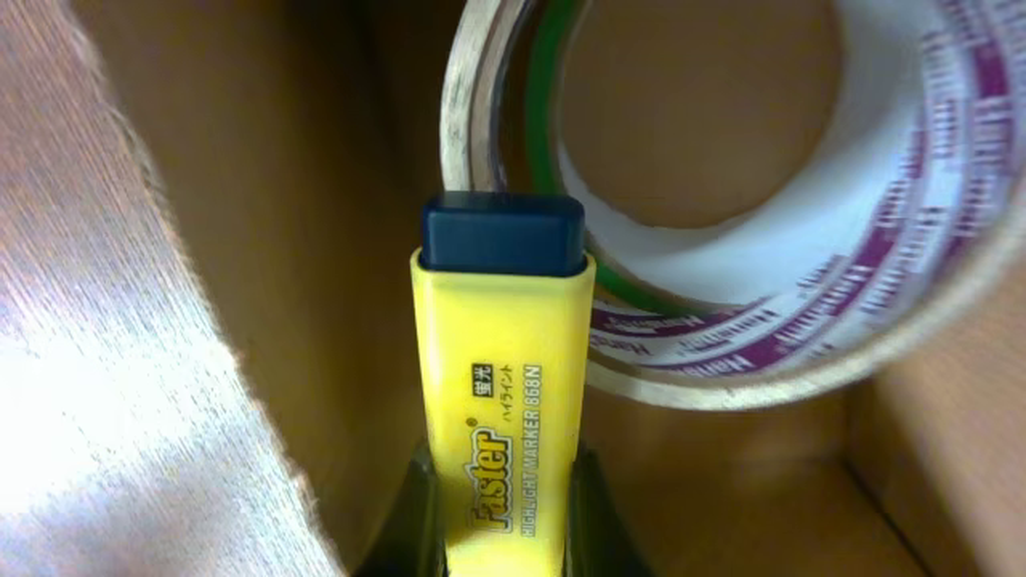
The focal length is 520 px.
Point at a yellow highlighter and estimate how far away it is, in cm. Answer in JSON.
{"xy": [504, 266], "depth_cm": 6.6}
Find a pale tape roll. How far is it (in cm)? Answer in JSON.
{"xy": [831, 318], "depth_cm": 9.6}
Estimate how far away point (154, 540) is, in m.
0.234
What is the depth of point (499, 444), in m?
0.074
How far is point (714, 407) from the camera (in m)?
0.096
